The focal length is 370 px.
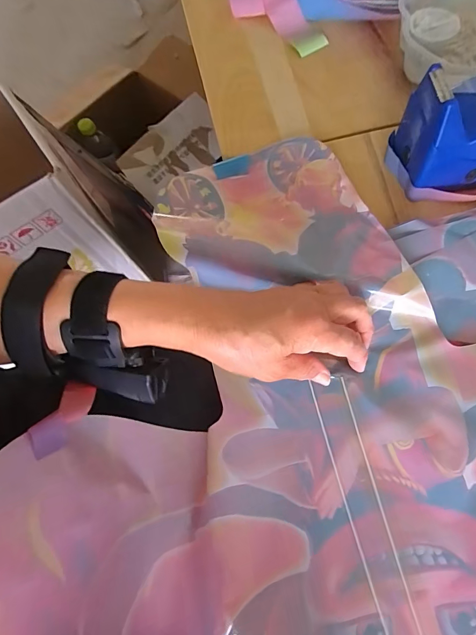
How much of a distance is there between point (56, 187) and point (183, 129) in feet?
0.93

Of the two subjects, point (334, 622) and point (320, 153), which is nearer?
point (334, 622)

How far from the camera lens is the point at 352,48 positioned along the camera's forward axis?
0.43 m

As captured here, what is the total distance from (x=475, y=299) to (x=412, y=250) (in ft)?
0.23

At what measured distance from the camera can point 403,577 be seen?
0.25 m

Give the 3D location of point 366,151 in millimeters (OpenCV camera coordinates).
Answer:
(143, -177, 383)

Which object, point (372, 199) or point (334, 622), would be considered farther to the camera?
point (372, 199)

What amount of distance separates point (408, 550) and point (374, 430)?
89 mm

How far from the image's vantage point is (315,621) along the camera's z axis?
0.25 metres

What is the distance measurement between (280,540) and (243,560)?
3.0 cm

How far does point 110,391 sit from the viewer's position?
0.32 m

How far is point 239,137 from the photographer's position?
419 mm

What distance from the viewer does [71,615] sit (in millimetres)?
263

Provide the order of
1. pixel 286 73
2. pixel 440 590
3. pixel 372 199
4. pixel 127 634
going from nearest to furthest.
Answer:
pixel 440 590, pixel 127 634, pixel 372 199, pixel 286 73

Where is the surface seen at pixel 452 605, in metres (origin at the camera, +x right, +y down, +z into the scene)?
(0.156, 0.207, 0.235)

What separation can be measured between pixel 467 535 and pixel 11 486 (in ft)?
1.01

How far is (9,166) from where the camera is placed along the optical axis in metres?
0.99

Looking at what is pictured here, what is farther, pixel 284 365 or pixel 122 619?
pixel 122 619

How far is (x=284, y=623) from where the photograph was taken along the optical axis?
0.25 meters

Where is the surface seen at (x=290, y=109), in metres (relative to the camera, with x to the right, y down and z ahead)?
(0.065, -0.230, 0.415)

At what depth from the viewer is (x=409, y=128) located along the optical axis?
0.32m

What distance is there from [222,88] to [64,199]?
0.920 ft

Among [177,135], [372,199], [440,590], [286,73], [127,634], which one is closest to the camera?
[440,590]
